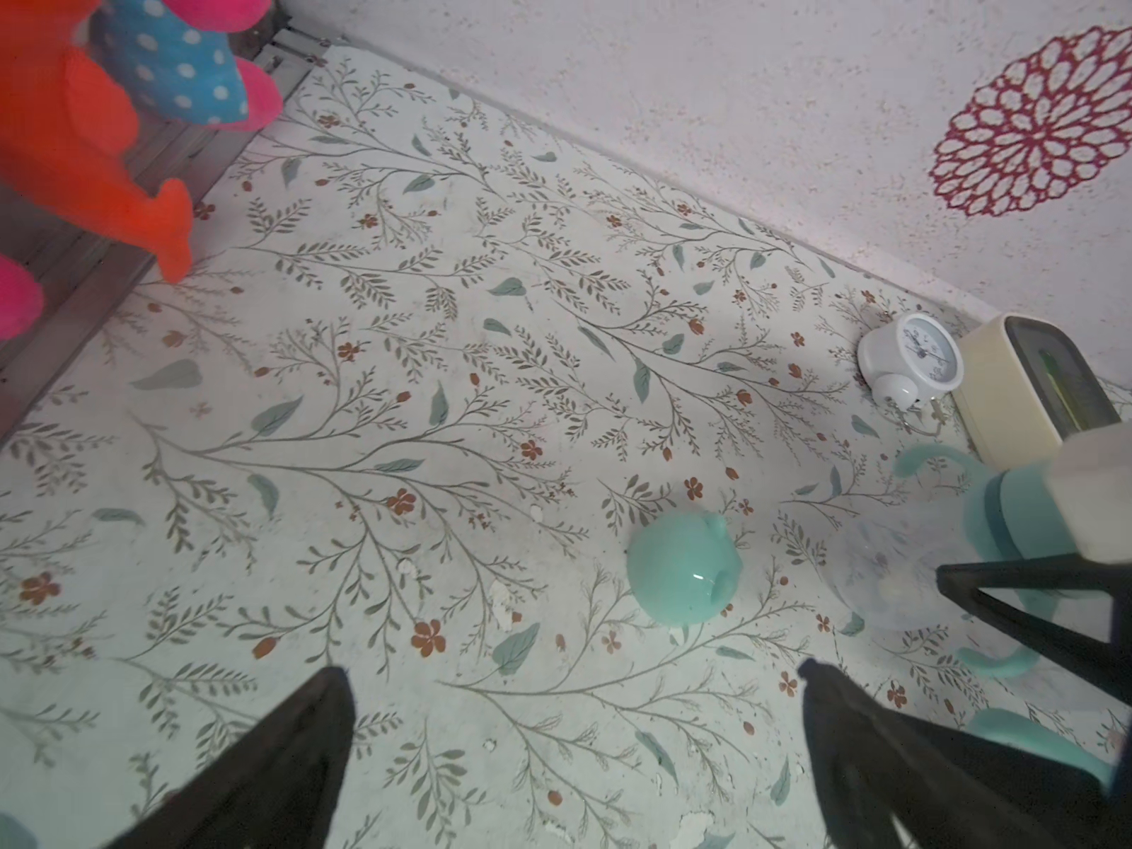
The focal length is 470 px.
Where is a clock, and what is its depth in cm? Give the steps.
Position in the image: (908, 351)
Edges: (866, 380), (954, 340)
Apparent size = sqrt((954 - 866)**2 + (380 - 340)**2) = 97 px
Real size ~ 9.7 cm
Depth = focal length * real size / apparent size = 470 * 9.7 / 97 = 47.0 cm
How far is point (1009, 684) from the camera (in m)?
0.36
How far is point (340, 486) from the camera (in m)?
0.28
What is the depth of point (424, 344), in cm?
33.8
